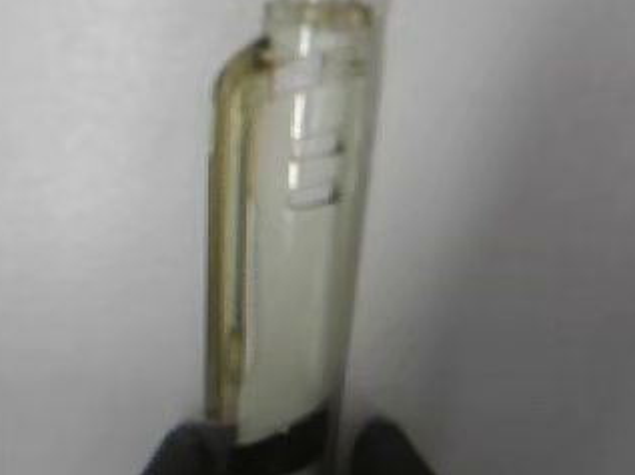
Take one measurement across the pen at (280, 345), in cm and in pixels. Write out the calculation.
True size ≈ 1.5 cm
Edge pixels: (207, 340), (347, 350)
Apparent size = √((347 - 207)² + (350 - 340)²) = 140 px
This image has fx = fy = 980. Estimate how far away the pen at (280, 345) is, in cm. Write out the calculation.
Distance = focal length × true size / apparent size = 980 × 1.5 / 140 = 10.5 cm
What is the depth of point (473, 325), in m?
0.107
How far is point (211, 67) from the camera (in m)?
0.098
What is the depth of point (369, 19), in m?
0.093
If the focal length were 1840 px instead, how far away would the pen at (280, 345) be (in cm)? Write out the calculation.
Distance = focal length × true size / apparent size = 1840 × 1.5 / 140 = 19.7 cm
